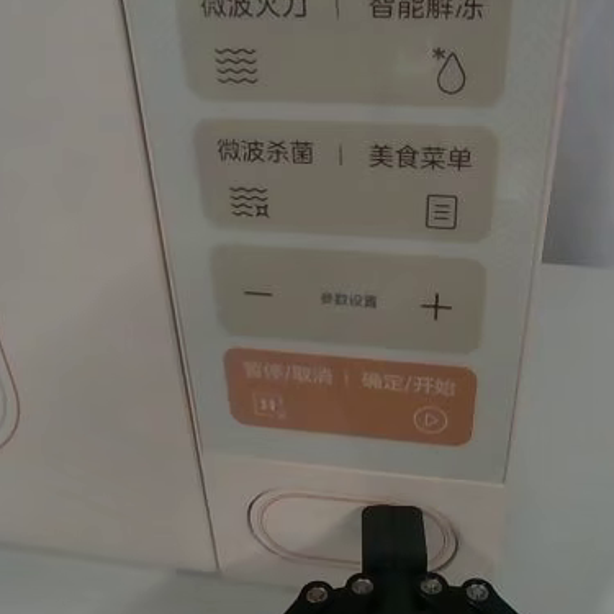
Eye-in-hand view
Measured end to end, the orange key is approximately 5.9 cm.
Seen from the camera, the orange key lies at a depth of 15.1 cm.
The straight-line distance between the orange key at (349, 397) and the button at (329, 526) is 4.6 cm.
